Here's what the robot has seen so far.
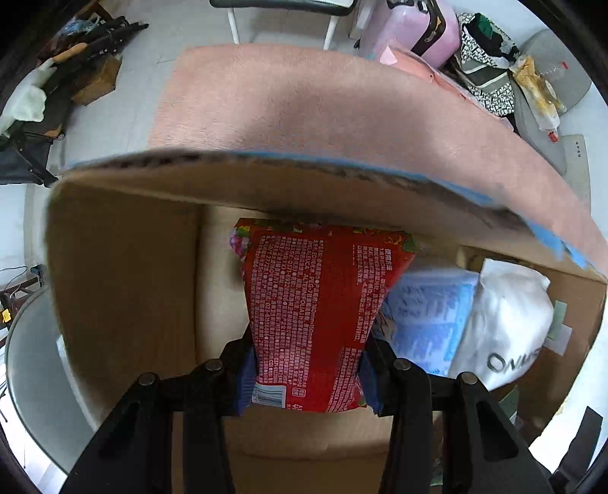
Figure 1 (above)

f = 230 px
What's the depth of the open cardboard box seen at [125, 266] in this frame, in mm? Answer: 73
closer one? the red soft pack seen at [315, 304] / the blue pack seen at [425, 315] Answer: red soft pack
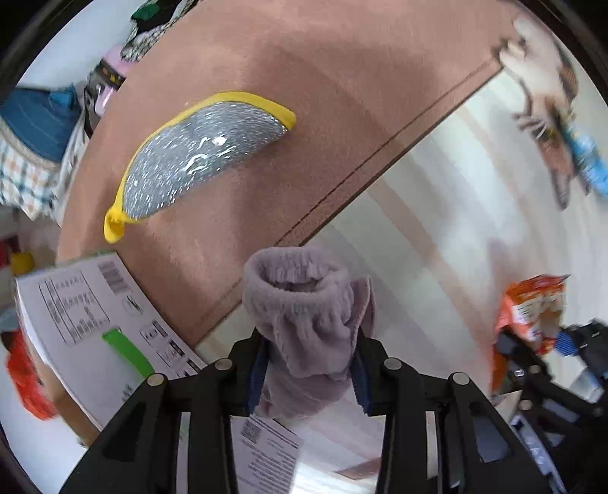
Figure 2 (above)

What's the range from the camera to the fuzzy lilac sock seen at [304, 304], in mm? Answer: 81
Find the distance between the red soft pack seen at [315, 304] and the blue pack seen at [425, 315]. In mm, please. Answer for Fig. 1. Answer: 70
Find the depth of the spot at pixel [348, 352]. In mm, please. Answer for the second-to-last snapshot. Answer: 90
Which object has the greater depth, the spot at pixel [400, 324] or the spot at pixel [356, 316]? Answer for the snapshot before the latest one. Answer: spot at pixel [400, 324]
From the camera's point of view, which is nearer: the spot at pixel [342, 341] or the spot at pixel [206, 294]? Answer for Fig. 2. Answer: spot at pixel [342, 341]
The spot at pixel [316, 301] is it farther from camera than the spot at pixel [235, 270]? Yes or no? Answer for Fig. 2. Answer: No.
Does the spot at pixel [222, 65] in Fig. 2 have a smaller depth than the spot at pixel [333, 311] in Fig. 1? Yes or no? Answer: No.
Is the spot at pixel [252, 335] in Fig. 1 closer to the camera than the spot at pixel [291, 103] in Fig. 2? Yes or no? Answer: Yes.
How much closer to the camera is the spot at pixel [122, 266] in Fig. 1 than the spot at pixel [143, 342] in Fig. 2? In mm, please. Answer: 71
